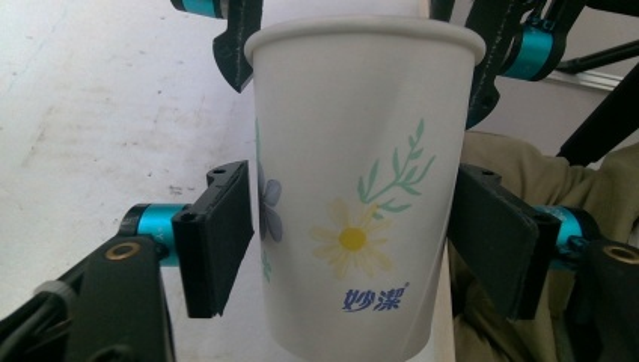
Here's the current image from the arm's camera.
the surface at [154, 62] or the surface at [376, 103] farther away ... the surface at [154, 62]
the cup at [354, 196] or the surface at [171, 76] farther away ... the surface at [171, 76]
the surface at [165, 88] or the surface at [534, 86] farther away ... the surface at [534, 86]
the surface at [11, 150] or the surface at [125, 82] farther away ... the surface at [125, 82]
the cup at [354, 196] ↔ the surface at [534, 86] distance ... 121.8 cm
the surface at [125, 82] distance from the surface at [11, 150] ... 8.3 cm
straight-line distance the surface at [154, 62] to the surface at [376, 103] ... 25.1 cm
